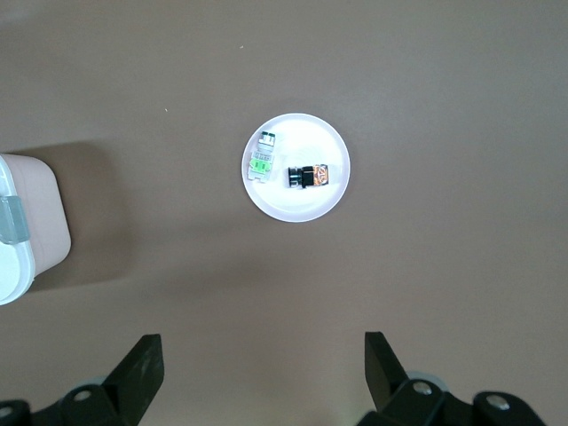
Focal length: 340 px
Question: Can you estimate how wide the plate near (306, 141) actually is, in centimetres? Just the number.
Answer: 18.6

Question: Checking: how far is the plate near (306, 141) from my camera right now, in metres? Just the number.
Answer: 0.594

